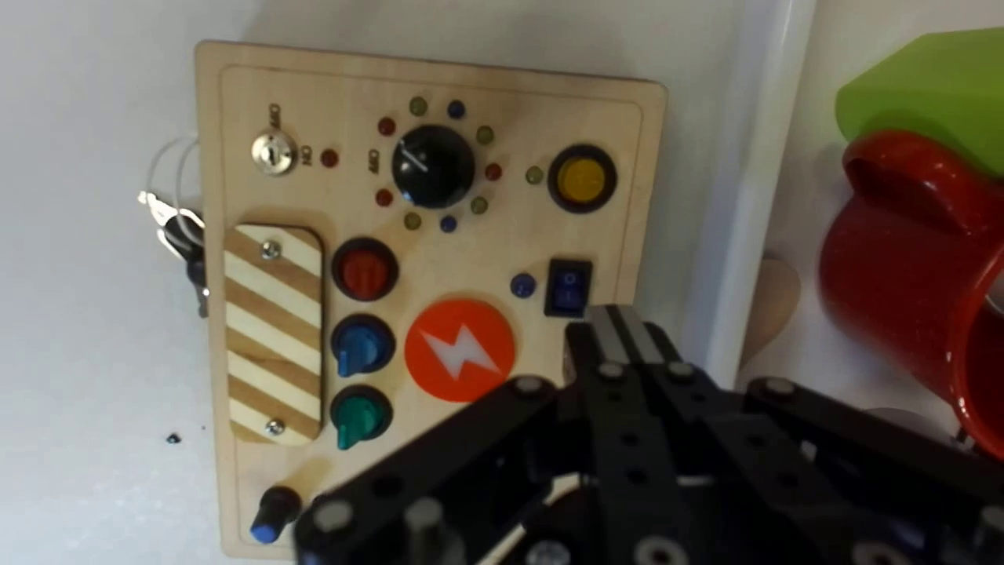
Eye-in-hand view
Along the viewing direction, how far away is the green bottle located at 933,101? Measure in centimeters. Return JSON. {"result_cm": 17.0}
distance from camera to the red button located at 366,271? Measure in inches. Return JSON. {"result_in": 7.7}
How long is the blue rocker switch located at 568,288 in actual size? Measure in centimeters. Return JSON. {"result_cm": 2.1}
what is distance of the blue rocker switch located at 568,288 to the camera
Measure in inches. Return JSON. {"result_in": 7.9}
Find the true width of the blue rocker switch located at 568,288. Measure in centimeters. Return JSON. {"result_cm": 1.5}
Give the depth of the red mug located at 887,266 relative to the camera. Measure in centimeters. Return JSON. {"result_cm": 19.5}
